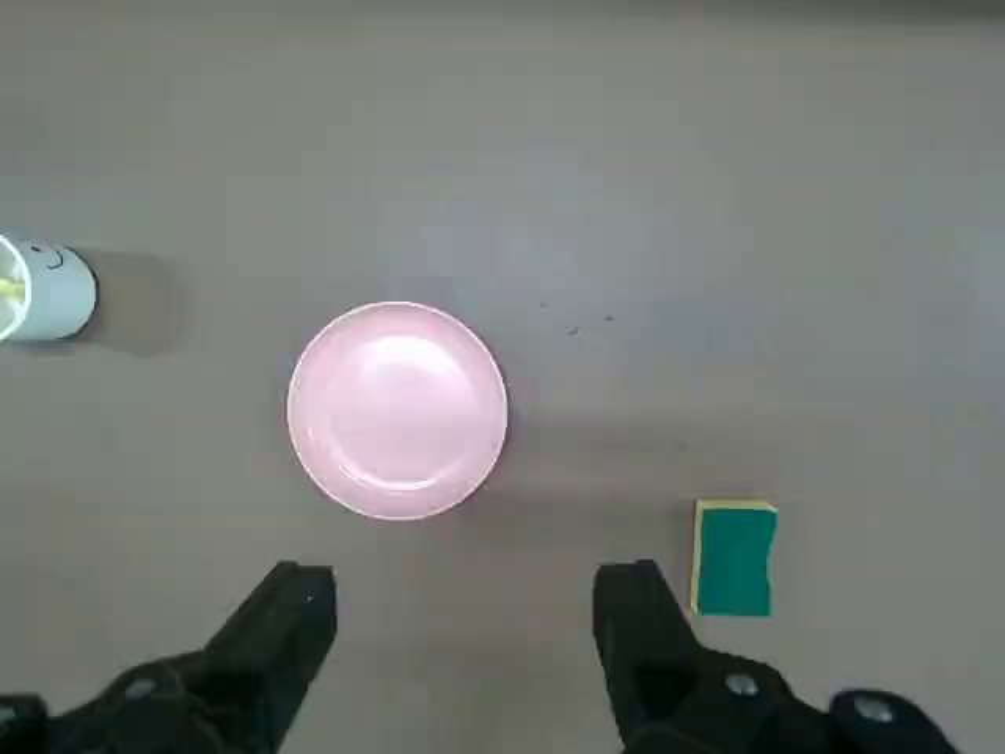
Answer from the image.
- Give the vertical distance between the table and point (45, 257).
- Its height is 5.3 centimeters.
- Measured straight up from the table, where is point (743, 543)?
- It's 2.6 centimeters up.
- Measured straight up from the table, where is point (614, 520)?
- It's 0.0 centimeters up.
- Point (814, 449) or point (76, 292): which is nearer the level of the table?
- It's point (814, 449).
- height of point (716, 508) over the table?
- It's 2.1 centimeters up.
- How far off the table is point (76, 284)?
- Its height is 2.7 centimeters.
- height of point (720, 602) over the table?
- It's 2.4 centimeters up.
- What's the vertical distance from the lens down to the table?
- The camera is at 56.2 centimeters.
